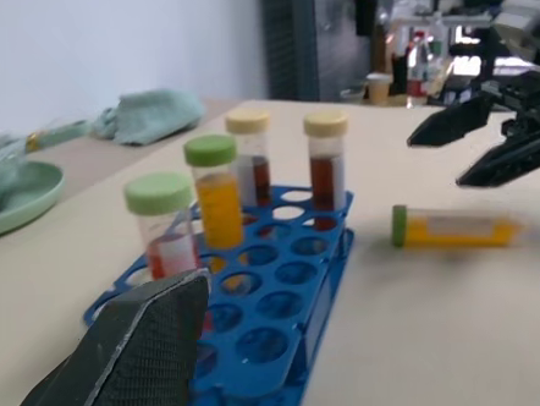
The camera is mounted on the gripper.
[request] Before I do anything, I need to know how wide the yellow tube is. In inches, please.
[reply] 1.2
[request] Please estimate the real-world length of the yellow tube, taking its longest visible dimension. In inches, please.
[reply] 4.3
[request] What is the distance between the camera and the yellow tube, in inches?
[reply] 15.9
